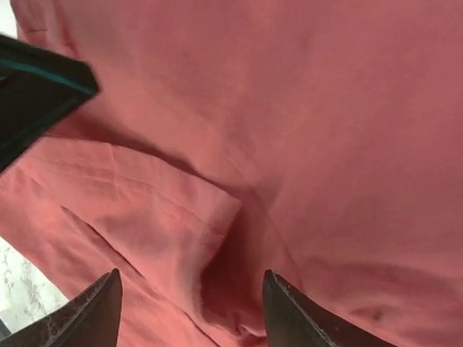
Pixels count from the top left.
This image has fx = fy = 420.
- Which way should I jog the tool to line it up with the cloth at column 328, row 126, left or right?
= right
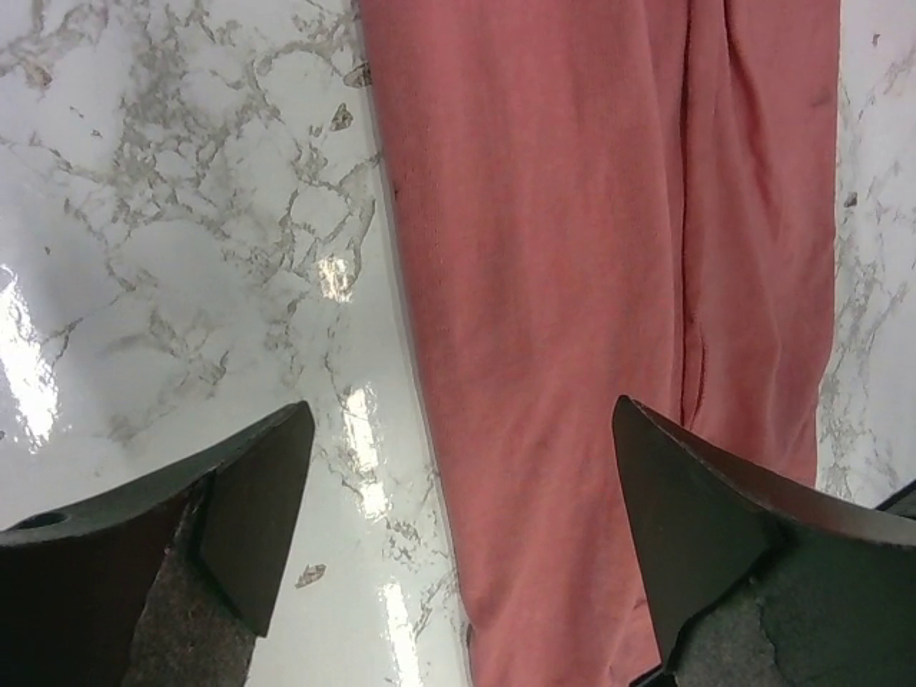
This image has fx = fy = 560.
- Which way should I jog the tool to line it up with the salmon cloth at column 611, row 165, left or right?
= right
